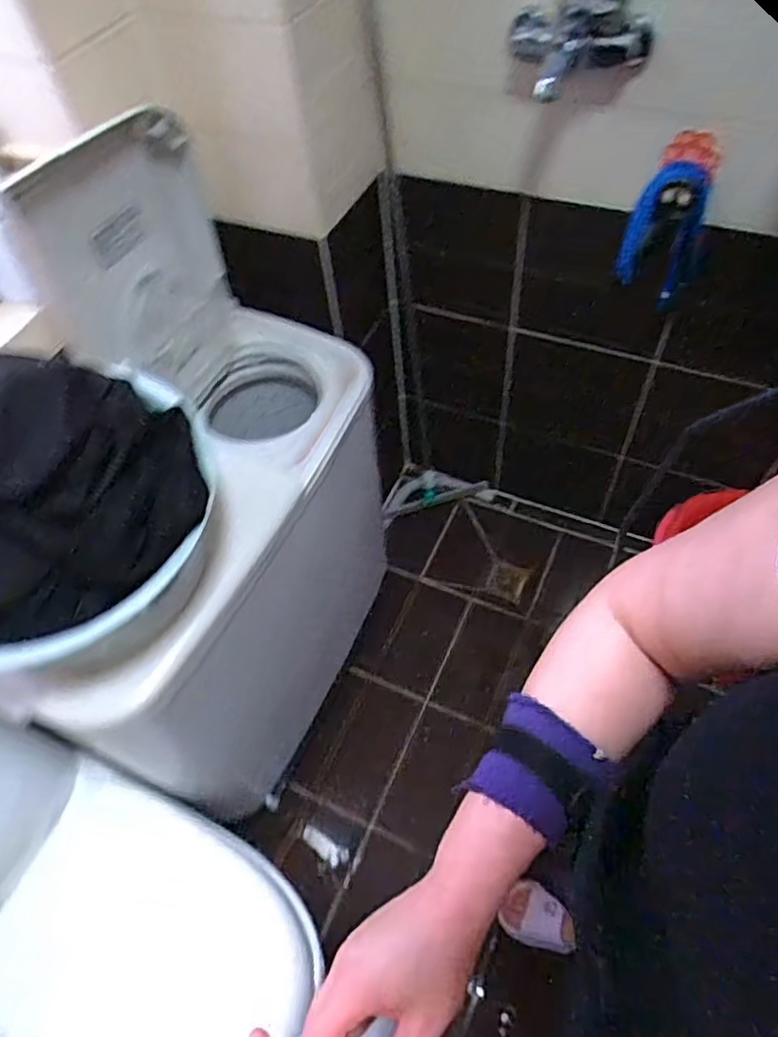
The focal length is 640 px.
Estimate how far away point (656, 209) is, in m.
0.996
